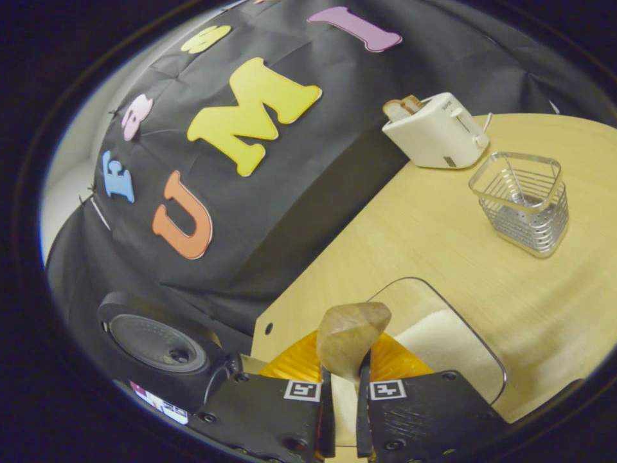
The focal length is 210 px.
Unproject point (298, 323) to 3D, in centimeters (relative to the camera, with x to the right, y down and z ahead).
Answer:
(-3.3, 27.3, 51.0)

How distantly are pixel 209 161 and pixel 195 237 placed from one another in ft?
1.039

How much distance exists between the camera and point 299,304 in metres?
0.584

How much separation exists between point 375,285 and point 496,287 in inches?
9.12

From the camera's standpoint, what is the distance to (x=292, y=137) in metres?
0.541

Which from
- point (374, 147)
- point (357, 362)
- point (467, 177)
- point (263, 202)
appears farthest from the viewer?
point (263, 202)

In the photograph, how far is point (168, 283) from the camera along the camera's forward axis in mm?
831

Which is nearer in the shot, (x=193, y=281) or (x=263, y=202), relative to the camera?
(x=263, y=202)

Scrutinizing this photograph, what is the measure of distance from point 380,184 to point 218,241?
58.6 cm

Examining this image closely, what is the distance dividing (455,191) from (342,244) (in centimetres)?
35.7

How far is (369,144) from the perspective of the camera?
1.755 ft

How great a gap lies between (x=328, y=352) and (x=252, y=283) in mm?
773

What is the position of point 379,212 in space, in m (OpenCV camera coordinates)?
(0.196, -0.063, 0.563)

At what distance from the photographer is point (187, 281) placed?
0.815m

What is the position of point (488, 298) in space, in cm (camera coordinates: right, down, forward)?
(22.2, 9.1, 18.0)

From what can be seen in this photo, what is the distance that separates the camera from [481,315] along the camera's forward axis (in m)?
0.173

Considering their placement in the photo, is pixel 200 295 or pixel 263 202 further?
pixel 200 295

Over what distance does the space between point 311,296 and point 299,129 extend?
0.524 m

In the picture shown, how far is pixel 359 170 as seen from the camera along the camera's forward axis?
0.576m

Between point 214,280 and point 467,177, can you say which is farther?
point 214,280

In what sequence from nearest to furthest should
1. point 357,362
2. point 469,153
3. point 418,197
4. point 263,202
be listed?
1. point 357,362
2. point 469,153
3. point 418,197
4. point 263,202

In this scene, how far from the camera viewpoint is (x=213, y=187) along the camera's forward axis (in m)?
0.630

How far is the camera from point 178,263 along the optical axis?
0.776 meters
